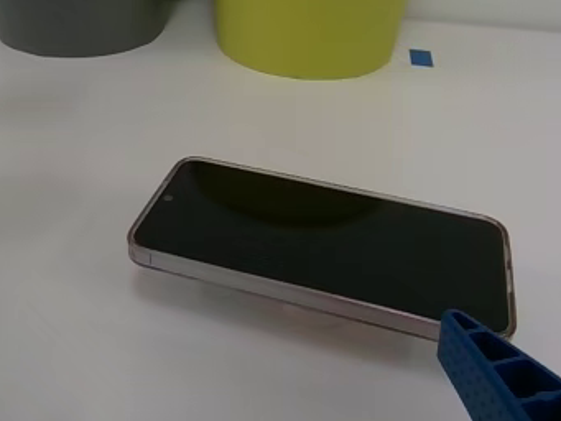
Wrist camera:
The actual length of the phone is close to sixteen centimetres.
